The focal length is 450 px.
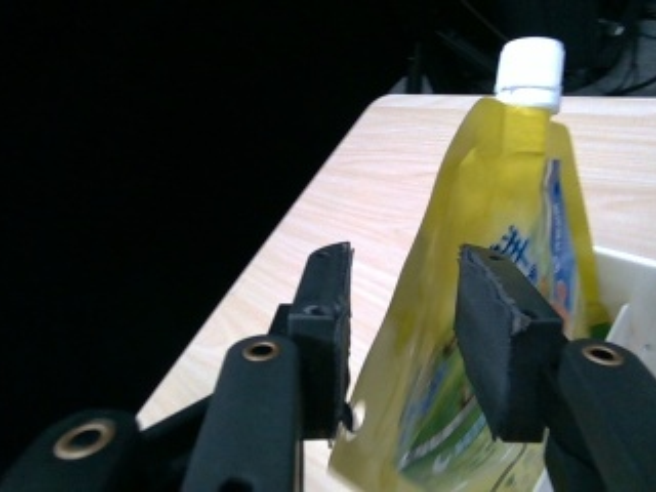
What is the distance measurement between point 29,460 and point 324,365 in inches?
1.60

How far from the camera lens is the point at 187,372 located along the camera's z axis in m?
0.462

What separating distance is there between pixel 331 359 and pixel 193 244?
1.038 metres

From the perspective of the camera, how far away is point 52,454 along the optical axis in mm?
54

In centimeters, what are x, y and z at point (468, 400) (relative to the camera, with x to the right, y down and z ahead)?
(4.2, 4.6, 12.9)

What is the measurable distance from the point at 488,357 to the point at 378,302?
0.299 m

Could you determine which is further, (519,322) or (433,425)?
(433,425)

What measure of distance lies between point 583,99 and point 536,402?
15.63 inches

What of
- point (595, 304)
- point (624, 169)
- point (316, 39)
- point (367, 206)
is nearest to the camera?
point (595, 304)

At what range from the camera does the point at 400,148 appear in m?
0.482

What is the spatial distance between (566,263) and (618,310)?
0.081 meters

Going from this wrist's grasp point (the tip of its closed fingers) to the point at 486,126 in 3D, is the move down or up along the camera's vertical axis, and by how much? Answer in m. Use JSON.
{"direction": "up", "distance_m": 0.042}

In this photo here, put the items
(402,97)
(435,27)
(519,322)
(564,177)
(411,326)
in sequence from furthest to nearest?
(435,27) > (402,97) > (564,177) > (411,326) > (519,322)

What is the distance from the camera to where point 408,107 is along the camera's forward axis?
51.8 centimetres

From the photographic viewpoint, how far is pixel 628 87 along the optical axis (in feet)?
3.851

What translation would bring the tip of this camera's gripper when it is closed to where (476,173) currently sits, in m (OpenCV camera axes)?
(0.027, -0.028, 0.018)

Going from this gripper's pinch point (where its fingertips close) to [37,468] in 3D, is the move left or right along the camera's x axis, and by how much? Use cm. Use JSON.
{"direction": "left", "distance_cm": 4.9}

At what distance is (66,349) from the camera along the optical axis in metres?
0.959

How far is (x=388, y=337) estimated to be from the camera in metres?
0.103

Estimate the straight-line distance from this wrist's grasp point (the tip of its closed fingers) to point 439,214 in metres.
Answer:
0.023

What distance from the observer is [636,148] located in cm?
32.4

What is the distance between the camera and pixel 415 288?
0.329 ft

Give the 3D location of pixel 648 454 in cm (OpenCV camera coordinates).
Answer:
(3.6, 2.3, 4.7)

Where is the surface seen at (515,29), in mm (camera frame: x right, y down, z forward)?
(541, -624, 1242)

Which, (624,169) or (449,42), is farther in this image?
(449,42)

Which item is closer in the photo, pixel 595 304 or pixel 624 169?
pixel 595 304

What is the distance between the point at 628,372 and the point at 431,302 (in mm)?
48
